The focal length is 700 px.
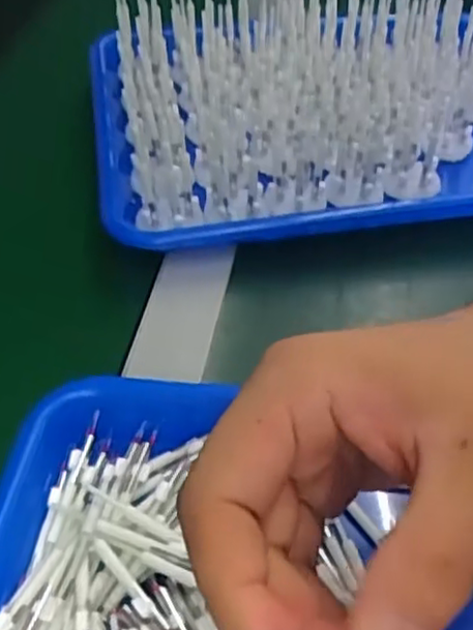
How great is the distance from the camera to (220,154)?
43.2cm

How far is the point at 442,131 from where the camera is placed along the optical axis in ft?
1.564

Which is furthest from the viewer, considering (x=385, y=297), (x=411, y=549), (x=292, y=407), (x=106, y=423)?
(x=385, y=297)

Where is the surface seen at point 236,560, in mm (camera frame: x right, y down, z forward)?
(1, 58, 169)

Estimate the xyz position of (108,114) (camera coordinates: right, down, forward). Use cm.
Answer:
(-7.9, -12.8, 46.1)

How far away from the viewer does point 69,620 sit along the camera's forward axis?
261mm

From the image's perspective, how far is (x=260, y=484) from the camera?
177 millimetres

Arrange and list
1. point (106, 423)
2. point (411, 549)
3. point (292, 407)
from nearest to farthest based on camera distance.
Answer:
point (411, 549) → point (292, 407) → point (106, 423)

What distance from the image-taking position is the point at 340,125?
459 mm

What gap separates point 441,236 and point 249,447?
11.83 inches

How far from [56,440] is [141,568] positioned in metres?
0.072

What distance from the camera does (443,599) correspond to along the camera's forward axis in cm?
14.7

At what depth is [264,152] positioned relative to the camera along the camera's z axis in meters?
0.457

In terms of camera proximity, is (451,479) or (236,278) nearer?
(451,479)

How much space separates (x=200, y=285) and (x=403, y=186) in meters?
0.146

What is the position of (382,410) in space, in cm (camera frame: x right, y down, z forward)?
(3.9, 2.5, 18.2)

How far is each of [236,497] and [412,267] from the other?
278 millimetres

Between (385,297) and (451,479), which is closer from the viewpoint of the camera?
(451,479)

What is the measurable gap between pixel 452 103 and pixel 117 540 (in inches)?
15.00

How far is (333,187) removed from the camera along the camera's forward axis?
0.432 meters

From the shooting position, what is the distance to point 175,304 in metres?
0.415

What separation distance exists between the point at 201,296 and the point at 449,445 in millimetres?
253

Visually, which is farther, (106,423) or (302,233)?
(302,233)
